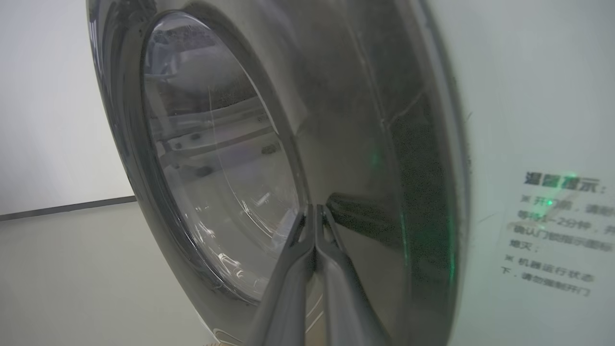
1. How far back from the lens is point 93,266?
About 81.3cm
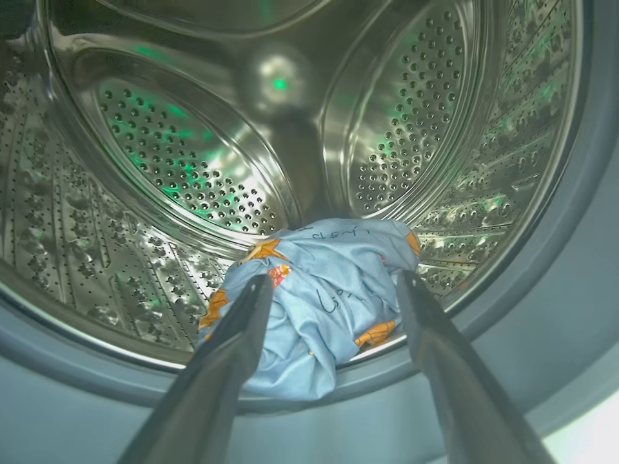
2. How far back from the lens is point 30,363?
About 17.1cm
